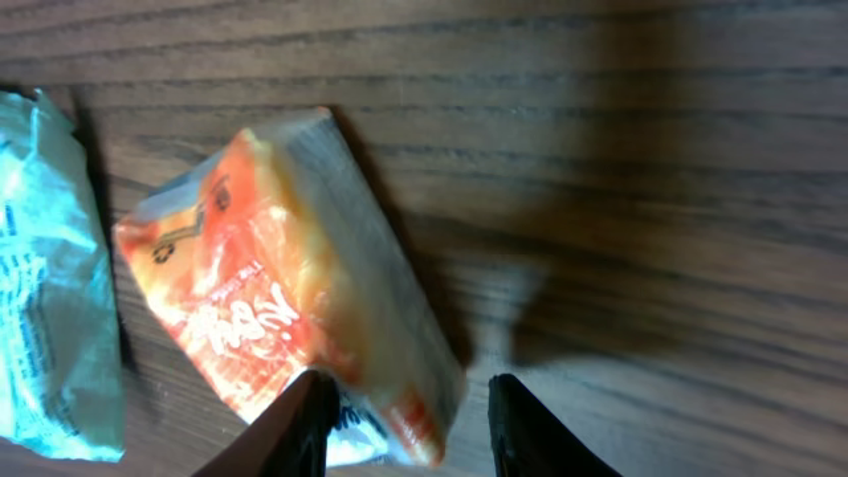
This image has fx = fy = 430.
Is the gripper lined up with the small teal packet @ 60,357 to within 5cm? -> Nope.
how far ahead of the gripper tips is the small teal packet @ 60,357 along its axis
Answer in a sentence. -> Along the gripper's pointing direction, the small teal packet @ 60,357 lies ahead of the fingertips by 3.2cm.
